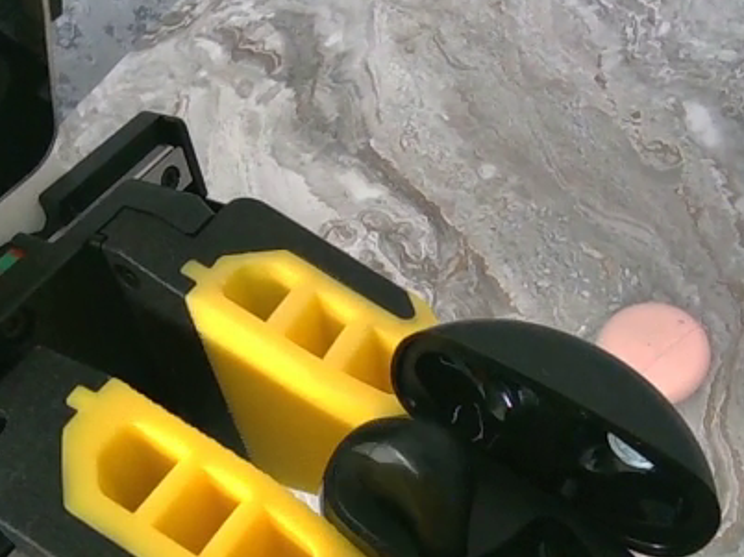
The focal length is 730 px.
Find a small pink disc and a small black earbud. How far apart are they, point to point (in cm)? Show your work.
Small pink disc: pixel (657, 337), depth ≈ 32.8 cm
Small black earbud: pixel (398, 485), depth ≈ 9.9 cm
Offset across the image ≈ 14.2 cm
Depth offset = 32.8 - 9.9 = 22.9 cm
Distance = √(offset across the image² + depth offset²) = √(14.2² + 22.9²) = 26.9 cm
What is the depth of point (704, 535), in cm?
9.7
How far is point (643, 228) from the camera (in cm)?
37.3
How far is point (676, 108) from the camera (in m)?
0.390
